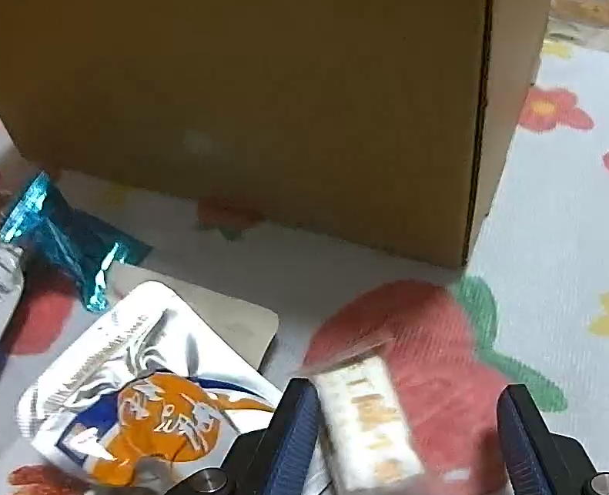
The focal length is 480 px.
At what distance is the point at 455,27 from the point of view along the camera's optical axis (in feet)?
0.322

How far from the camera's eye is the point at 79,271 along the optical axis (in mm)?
184

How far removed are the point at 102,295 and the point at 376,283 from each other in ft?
0.368

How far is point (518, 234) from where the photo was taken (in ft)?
0.555

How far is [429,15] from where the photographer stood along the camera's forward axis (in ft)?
0.325

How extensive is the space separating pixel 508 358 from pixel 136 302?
12.0cm

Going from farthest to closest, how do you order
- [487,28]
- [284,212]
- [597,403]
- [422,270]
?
[284,212] → [422,270] → [597,403] → [487,28]

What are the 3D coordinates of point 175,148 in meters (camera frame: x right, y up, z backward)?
(-0.055, 0.041, -0.190)

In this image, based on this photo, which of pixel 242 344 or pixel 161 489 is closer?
pixel 161 489

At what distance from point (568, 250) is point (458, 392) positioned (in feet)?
0.243

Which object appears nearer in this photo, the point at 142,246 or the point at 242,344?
the point at 242,344

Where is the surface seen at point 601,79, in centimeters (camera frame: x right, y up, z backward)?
(18.0, 11.0, -24.2)

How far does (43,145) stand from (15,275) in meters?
0.106

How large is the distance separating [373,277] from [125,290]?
0.294 feet

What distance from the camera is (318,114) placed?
0.140m

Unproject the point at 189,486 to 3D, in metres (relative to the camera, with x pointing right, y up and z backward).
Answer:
(-0.023, -0.042, -0.077)

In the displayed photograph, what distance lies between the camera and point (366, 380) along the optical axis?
12.7 cm

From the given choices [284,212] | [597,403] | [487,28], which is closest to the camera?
[487,28]

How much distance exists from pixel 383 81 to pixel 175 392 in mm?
101

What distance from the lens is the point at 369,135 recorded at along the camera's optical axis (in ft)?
0.448

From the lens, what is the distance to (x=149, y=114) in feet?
0.593

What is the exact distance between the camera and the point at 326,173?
15.9 centimetres

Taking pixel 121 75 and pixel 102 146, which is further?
pixel 102 146
